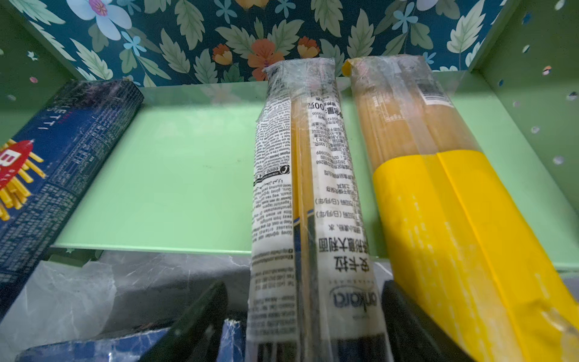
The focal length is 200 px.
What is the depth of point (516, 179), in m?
0.155
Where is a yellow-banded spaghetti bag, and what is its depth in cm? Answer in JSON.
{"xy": [473, 268], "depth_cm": 9.5}
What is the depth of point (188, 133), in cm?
21.4
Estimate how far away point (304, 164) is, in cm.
13.8
